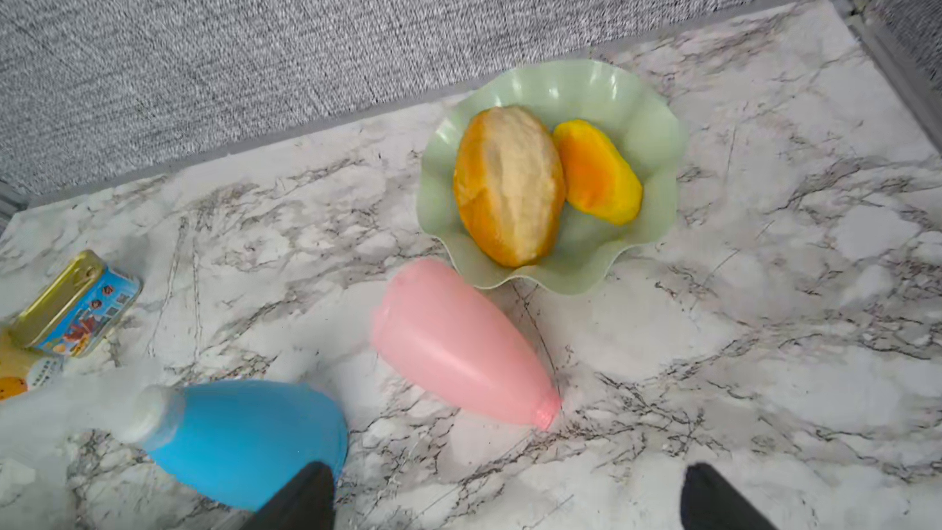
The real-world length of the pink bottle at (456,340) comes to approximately 14.7 centimetres.
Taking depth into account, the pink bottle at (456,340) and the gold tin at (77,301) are 44.4 centimetres apart.
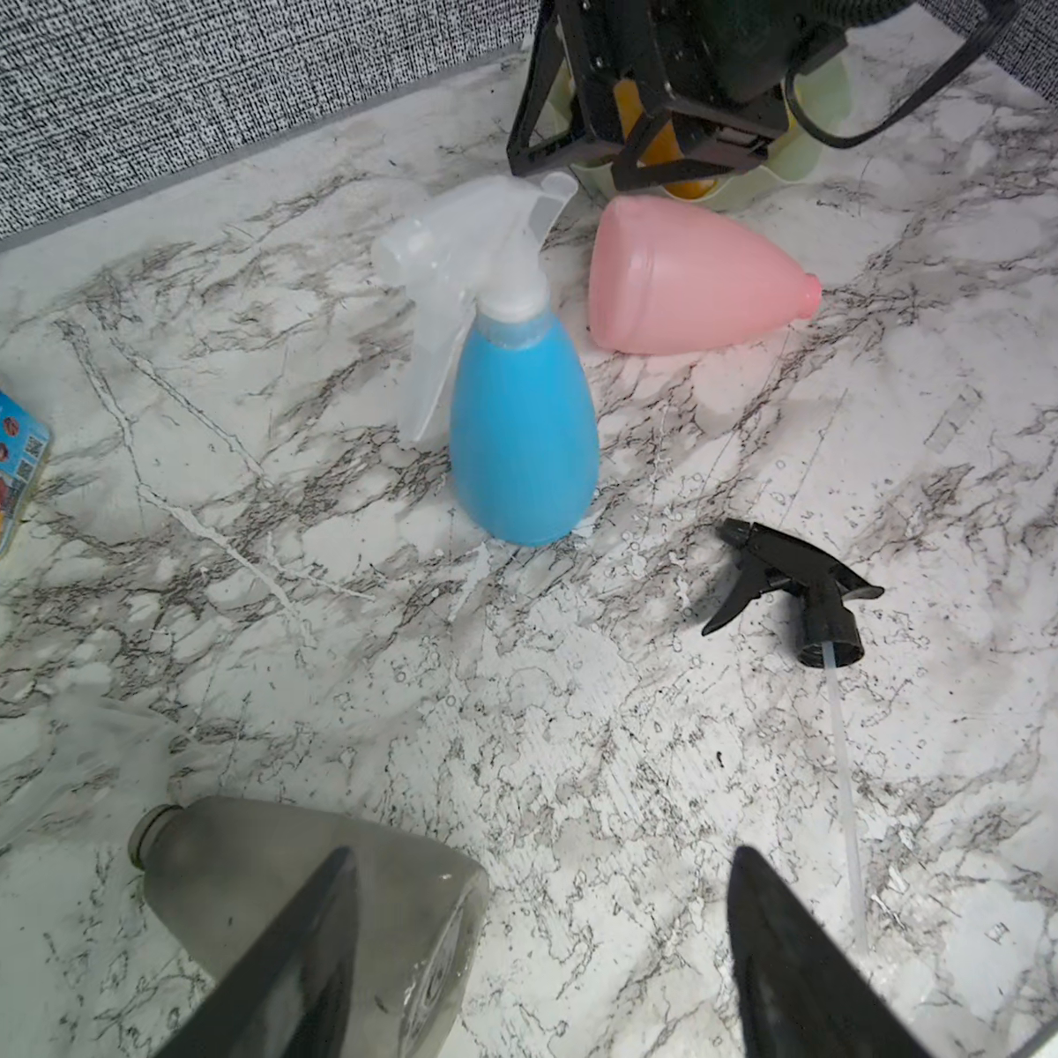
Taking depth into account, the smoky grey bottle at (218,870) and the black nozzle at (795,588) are 29.6 centimetres apart.
